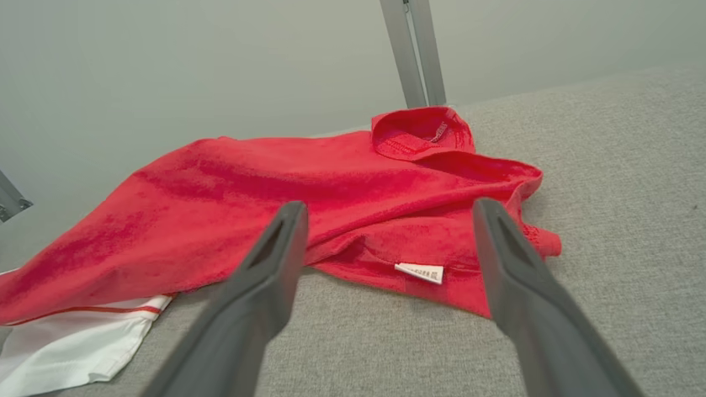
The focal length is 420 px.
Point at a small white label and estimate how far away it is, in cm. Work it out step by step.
Pixel: (429, 272)
Opposite edges: (400, 271), (442, 275)
Apparent span = sqrt((442 - 400)**2 + (275 - 271)**2) = 42 px
True span ~ 2.4 cm
Distance = focal length * true span / apparent span = 420 * 2.4 / 42 = 24.0 cm
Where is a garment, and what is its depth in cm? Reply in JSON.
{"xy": [392, 179], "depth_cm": 31.0}
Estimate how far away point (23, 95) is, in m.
0.836
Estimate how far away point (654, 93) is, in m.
0.376
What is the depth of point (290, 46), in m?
0.732
